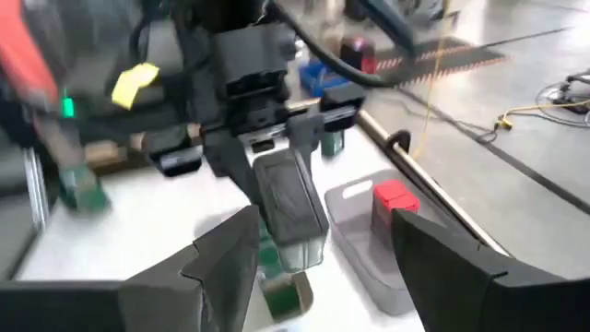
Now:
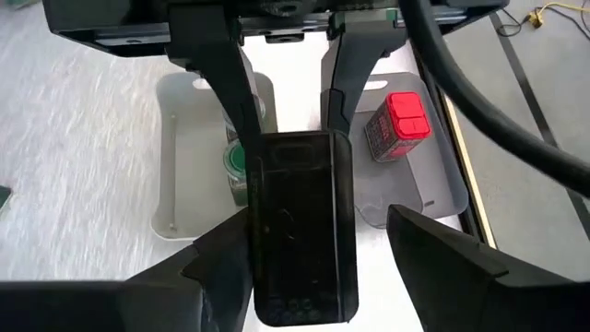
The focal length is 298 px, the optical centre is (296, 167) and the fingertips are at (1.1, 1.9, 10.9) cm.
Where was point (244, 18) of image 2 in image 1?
[241, 135]
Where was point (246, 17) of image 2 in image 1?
[242, 134]
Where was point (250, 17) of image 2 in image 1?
[244, 133]
